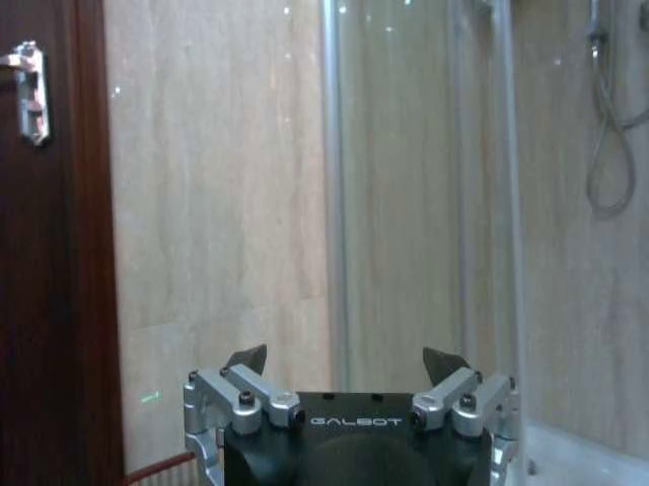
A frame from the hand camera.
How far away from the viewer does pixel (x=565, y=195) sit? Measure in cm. 116.6 centimeters from the camera.
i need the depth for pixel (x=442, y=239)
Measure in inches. Around 25.6 inches.
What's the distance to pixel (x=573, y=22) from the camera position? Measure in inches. That's 45.3 inches.
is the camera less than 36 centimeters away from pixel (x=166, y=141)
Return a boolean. False
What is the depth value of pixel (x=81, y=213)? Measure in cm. Roughly 60.3 centimeters.
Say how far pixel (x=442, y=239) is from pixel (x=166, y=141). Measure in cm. Somewhere around 58.0 centimeters.
